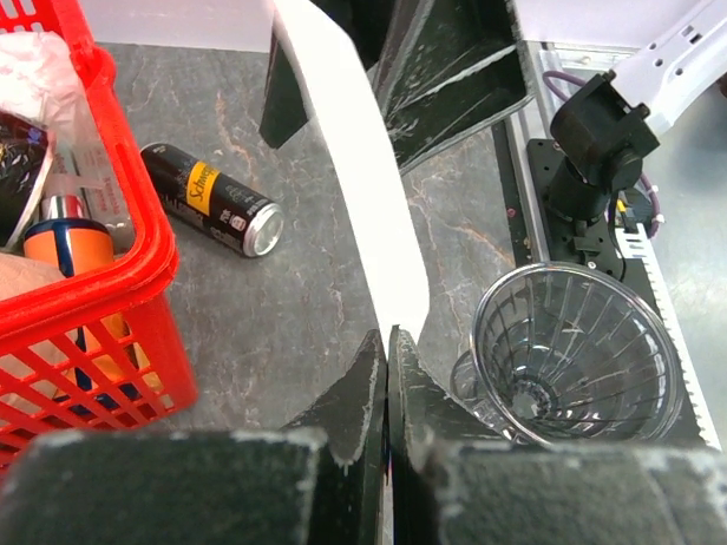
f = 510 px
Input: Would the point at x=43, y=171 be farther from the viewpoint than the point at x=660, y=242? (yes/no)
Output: No.
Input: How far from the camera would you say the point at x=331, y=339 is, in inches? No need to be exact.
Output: 18 inches.
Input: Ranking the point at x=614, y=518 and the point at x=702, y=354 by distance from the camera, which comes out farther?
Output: The point at x=702, y=354.
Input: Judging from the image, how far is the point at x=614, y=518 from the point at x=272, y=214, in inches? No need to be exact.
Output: 18 inches.
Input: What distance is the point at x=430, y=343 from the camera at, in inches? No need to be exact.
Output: 18 inches.
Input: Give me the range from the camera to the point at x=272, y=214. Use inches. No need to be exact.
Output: 19 inches.
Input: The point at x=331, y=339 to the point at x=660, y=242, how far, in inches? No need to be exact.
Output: 15 inches.
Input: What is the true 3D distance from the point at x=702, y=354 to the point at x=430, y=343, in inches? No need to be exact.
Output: 11 inches.
